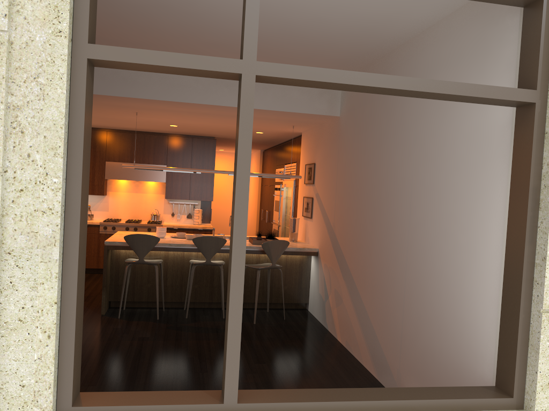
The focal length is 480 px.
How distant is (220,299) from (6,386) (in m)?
4.43

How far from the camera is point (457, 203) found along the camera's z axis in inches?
126

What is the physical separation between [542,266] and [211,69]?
191 cm

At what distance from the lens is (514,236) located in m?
2.54

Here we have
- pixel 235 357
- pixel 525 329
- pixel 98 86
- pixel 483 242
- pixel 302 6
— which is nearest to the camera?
pixel 235 357

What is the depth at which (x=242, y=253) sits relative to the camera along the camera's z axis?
221 centimetres

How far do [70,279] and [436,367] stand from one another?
2533 mm

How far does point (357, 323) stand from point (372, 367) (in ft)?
1.71

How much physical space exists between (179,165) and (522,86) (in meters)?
7.02

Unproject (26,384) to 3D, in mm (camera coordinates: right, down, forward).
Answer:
(-1060, 765, 2027)

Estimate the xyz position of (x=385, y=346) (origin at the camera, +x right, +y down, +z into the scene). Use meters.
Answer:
(0.97, 1.24, 4.18)

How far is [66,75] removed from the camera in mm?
2001

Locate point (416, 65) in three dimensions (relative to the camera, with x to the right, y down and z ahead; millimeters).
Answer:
(1156, -1147, 3875)

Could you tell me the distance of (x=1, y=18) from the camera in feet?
6.33

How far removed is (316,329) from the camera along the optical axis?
5763 mm

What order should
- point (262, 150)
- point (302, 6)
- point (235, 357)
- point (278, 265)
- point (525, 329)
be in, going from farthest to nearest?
point (262, 150)
point (278, 265)
point (302, 6)
point (525, 329)
point (235, 357)

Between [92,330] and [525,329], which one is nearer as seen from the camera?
[525,329]

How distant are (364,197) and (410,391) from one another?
2.58 meters

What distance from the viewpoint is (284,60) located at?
4.88 metres

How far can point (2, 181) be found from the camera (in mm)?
1970

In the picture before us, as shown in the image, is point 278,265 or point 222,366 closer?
point 222,366

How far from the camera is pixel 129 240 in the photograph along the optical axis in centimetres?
567

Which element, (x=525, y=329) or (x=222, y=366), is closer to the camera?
(x=525, y=329)
